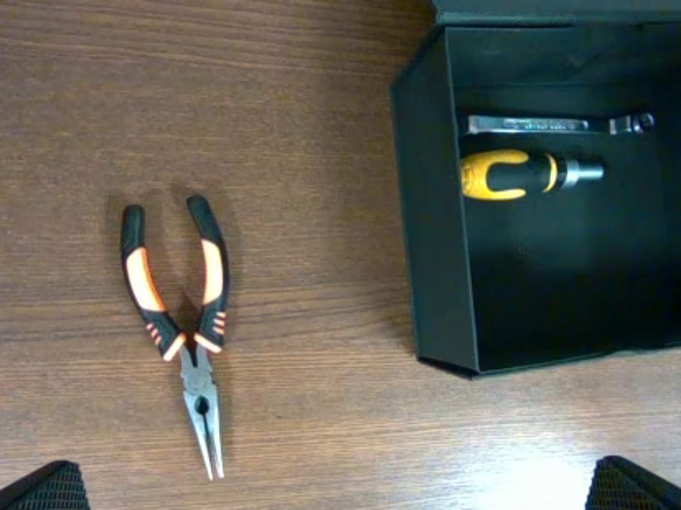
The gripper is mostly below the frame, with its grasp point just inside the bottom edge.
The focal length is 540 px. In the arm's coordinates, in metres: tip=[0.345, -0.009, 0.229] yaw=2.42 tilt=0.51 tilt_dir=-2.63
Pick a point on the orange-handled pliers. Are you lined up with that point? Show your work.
Orange-handled pliers: at (198, 380)
Spot straight below the gripper: (268, 362)
Offset right in the image ≈ -0.041 m
Offset up in the image ≈ -0.008 m
Image right, in the arm's axes = (cos(yaw), sin(yaw)) = (cos(2.42), sin(2.42)) = (-0.751, 0.661)
Image up, in the arm's axes = (-sin(yaw), cos(yaw)) = (-0.661, -0.751)
Move = offset right × image right + offset up × image up = -0.041 × (-0.751, 0.661) + (-0.008) × (-0.661, -0.751) = (0.036, -0.021) m
Target = tip + move = (0.345, -0.009) + (0.036, -0.021) = (0.381, -0.030) m
Length of the move = √(0.036² + (-0.021)²) = 0.042 m
Lined up (within 0.02 m)? 0.042 ≥ 0.02, so no
